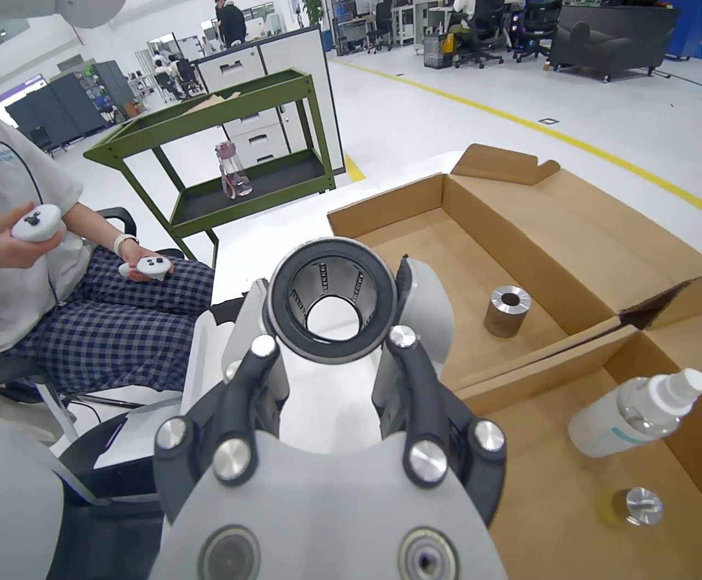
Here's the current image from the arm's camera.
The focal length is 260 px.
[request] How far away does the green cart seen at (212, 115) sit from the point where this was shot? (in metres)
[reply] Around 0.771 metres
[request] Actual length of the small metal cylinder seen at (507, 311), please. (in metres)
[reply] Around 0.061 metres
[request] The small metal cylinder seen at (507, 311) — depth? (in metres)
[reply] Around 0.266 metres
